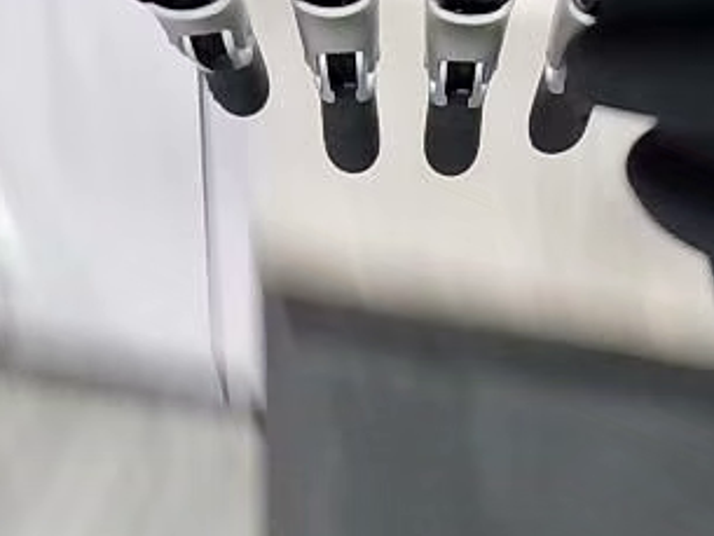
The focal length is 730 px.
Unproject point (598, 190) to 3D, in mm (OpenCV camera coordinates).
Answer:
(127, -41, 374)

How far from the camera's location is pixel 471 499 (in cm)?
52.9

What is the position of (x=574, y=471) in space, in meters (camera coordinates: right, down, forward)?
(0.150, 0.140, 0.491)

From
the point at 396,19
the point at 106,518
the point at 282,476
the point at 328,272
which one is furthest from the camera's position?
the point at 106,518

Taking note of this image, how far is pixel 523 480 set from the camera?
507mm

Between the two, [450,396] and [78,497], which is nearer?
[450,396]

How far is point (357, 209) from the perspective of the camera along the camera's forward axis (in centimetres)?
41.4

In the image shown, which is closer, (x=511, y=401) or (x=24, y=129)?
(x=511, y=401)

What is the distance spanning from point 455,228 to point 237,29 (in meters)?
0.29

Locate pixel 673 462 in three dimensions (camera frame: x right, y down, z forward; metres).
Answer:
(0.210, 0.129, 0.468)

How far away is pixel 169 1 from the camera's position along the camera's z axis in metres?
0.12

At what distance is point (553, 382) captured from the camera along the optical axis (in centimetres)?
45.2

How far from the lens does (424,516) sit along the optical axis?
55.0 centimetres

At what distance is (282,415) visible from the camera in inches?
20.66

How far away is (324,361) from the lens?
484 millimetres

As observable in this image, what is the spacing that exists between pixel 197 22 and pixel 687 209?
0.08m

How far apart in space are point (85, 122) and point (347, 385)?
63.4cm

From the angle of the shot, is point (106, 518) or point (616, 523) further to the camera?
point (106, 518)

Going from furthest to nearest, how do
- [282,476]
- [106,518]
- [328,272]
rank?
[106,518], [282,476], [328,272]

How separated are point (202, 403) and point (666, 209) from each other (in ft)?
3.39

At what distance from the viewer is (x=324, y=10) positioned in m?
0.12

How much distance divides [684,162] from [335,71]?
0.245 ft

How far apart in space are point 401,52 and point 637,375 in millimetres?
241
